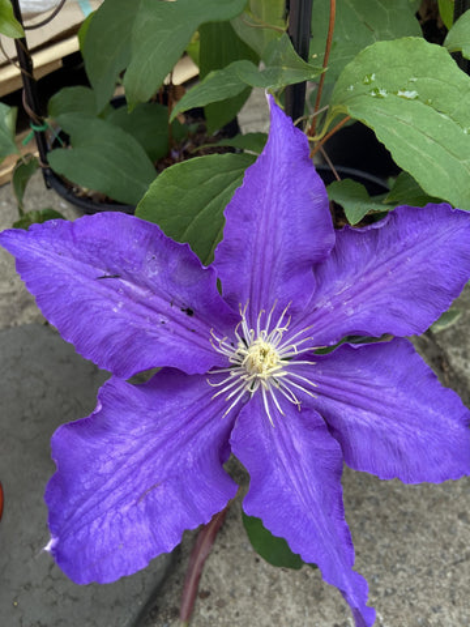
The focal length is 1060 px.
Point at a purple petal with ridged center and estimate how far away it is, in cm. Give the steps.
Pixel: (274, 226)
Opposite edges: (253, 323), (293, 124)
Size in pixels = sqrt((293 - 253)^2 + (323 - 124)^2) = 203 px
Physical size ≈ 6.4 cm
Distance = focal length * physical size / size in pixels = 1060 * 6.4 / 203 = 33.4 cm
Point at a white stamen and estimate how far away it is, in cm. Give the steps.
Pixel: (263, 362)
Opposite edges: (223, 414), (289, 305)
Size in pixels = sqrt((289 - 223)^2 + (414 - 305)^2) = 127 px
Physical size ≈ 4.2 cm
Distance = focal length * physical size / size in pixels = 1060 * 4.2 / 127 = 35.1 cm
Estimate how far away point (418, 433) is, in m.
0.33
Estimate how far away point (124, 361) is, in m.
0.33
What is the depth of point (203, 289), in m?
0.33
